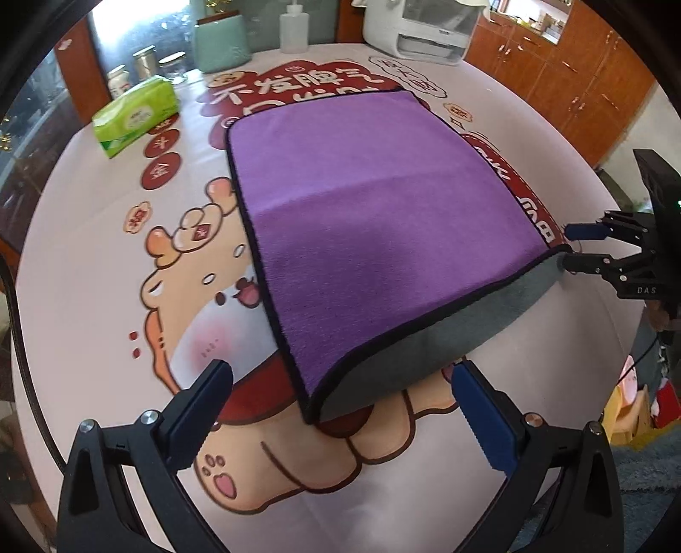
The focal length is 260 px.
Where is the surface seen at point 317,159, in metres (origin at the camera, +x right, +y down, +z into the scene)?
(-0.021, -0.126, 0.234)

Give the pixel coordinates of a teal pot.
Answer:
[221, 43]

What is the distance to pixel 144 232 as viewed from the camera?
19.3cm

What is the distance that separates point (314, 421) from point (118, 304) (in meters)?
0.19

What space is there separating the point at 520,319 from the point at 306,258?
19.1 centimetres

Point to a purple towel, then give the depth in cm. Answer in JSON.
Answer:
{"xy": [375, 221], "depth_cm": 20.9}

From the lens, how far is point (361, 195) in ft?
0.72

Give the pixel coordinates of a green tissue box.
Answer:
(136, 114)

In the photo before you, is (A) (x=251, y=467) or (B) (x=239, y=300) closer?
(A) (x=251, y=467)

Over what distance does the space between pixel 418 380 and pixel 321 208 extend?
15.1 centimetres

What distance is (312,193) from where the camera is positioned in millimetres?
215

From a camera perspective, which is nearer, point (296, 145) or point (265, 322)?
point (265, 322)

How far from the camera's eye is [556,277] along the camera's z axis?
0.20 metres

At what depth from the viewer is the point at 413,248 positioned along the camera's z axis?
0.663 feet

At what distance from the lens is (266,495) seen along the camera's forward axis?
127mm

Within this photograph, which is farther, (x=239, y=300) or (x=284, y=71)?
(x=284, y=71)

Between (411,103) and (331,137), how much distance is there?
17.0 cm

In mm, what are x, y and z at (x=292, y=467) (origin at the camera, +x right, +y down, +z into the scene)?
(-30, 114, 137)

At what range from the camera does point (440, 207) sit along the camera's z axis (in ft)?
0.73

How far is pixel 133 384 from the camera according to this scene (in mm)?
143
